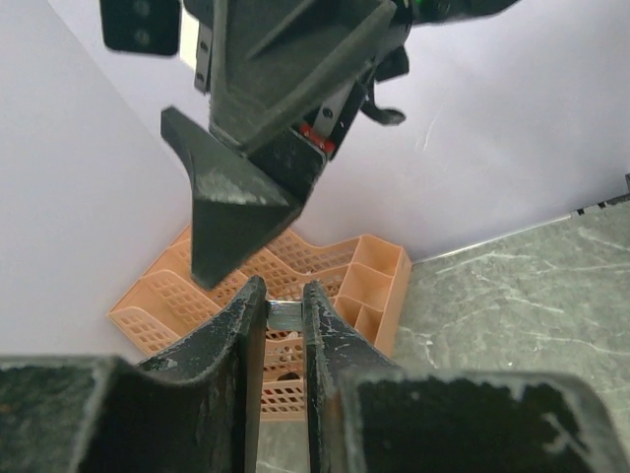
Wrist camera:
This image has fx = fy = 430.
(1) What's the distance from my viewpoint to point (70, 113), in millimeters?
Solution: 690 millimeters
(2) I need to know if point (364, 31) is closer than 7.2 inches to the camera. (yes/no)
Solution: yes
